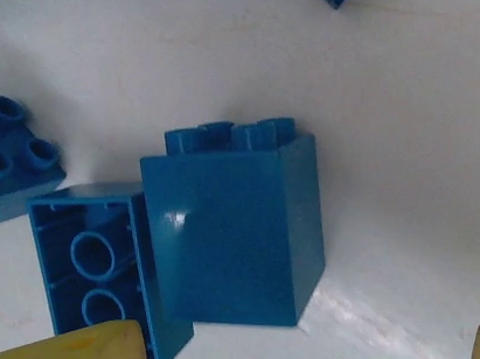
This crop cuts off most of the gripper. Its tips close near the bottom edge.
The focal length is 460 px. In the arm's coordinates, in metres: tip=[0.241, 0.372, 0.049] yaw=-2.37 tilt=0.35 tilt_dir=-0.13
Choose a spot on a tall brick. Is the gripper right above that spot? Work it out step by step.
Tall brick: at (231, 232)
Where the gripper would land: (336, 280)
Gap right in the image: about -0.017 m
Gap up in the image: about 0.022 m
Image right, in the arm's axes = (cos(yaw), sin(yaw)) = (cos(-2.37), sin(-2.37)) = (-0.717, -0.697)
Image up, in the arm's axes = (-sin(yaw), cos(yaw)) = (0.697, -0.717)
Move = gap right * image right + gap up * image up = -0.017 * (-0.717, -0.697) + 0.022 * (0.697, -0.717) = (0.028, -0.004) m
Target = tip + move = (0.241, 0.372) + (0.028, -0.004) = (0.269, 0.368) m
Length of the move = sqrt(0.028^2 + (-0.004)^2) = 0.028 m
Lined up (within 0.02 m)? 0.028 >= 0.02, so no
